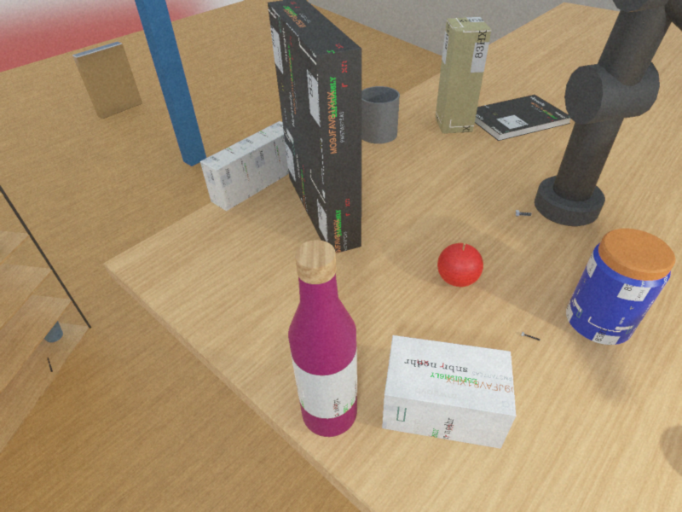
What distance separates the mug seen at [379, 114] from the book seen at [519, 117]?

30.1cm

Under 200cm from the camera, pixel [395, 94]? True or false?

true

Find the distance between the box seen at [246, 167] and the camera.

75.2cm

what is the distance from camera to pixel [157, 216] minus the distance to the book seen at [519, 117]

135.4cm

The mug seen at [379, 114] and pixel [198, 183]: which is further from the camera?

pixel [198, 183]

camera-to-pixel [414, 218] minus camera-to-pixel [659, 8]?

22.9cm

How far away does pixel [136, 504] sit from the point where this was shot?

131.3cm

